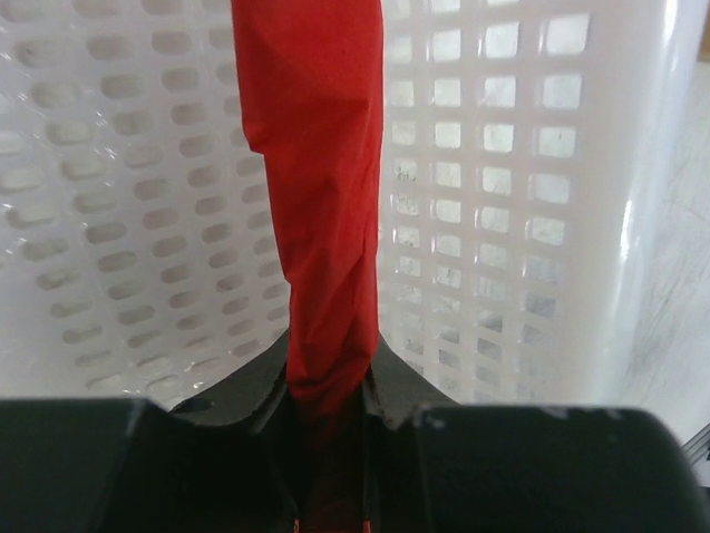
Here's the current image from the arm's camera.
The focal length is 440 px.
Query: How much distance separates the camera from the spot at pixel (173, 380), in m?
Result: ~0.163 metres
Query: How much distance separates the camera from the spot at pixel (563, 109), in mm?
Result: ~236 millimetres
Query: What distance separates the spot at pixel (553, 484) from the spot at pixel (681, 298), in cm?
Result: ~50.5 centimetres
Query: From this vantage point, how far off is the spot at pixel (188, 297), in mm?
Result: ~156 millimetres
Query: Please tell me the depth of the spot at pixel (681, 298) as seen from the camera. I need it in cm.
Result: ~42.8 centimetres
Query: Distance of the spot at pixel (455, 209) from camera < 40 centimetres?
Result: yes
